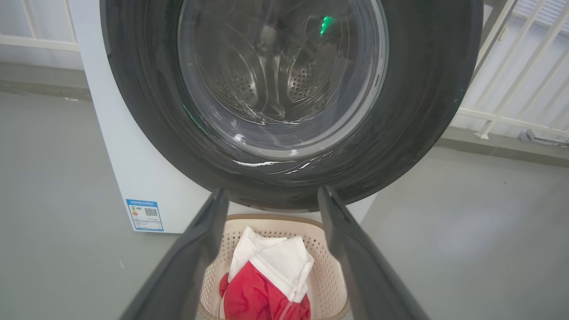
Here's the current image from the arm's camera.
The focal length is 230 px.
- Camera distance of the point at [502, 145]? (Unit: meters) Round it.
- Its depth is about 1.35 meters.
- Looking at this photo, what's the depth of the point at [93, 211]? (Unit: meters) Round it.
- I'd estimate 0.54 meters.
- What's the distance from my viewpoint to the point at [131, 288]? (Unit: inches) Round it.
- 17 inches, roughly.
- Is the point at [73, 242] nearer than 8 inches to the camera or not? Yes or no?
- no
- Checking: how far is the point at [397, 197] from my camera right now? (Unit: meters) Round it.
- Depth: 0.96 meters.
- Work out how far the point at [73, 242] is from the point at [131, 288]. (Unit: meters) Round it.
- They're about 0.19 meters apart.
